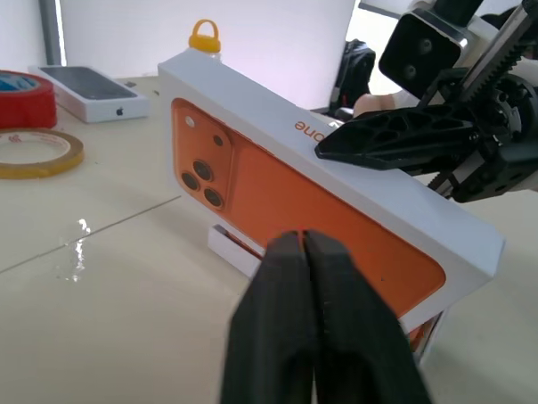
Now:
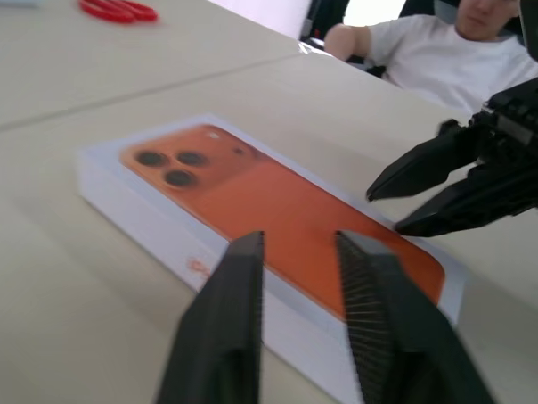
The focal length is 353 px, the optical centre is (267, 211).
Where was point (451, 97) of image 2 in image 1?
hidden
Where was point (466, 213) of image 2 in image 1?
hidden
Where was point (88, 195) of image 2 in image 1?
[212, 243]
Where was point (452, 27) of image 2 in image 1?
hidden
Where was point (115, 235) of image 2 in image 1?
[232, 267]
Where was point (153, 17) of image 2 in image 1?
hidden
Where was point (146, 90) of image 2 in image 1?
hidden
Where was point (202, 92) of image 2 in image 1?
hidden
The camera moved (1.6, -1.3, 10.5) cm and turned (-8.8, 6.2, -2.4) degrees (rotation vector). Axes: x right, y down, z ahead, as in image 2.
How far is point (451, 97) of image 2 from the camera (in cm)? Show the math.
In image 1: hidden, so can't triangulate
Depth by eye ≈ 92.6 cm
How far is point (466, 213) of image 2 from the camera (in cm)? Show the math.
In image 1: hidden, so can't triangulate
Depth by eye ≈ 17.0 cm
